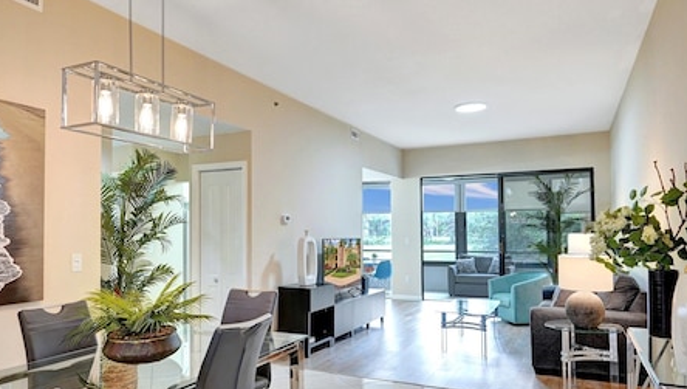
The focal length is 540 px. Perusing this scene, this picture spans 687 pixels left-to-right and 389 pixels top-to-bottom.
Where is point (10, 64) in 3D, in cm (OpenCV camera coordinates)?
(-199, -78, 303)

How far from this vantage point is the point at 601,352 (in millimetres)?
4727

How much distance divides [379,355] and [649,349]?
3.39m

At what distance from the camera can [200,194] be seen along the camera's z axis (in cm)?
593

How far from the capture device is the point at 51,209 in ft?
10.7

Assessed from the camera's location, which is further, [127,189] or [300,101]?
[300,101]

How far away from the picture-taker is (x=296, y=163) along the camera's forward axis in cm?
638

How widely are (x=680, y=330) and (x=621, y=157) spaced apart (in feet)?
17.5

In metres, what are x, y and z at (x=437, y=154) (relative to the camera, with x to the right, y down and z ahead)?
(1.69, -0.74, 10.14)

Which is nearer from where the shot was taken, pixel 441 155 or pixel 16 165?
pixel 16 165

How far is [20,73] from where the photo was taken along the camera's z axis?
310cm

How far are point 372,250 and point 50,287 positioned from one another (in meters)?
9.75

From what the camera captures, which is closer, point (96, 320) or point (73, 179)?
point (96, 320)

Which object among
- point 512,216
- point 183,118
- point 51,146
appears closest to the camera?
point 183,118

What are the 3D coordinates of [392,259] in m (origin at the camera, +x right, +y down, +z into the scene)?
(0.91, 1.26, 10.52)

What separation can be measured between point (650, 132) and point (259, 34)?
3.18 meters

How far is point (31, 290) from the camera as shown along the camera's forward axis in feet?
10.1

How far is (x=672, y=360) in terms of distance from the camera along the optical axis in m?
2.45

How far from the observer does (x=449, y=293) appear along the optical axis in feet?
34.2

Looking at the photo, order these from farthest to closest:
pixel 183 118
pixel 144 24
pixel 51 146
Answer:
pixel 144 24 → pixel 51 146 → pixel 183 118

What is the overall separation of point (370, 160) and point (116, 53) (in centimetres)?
539

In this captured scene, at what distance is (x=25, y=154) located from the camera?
3075 mm

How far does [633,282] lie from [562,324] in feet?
3.98
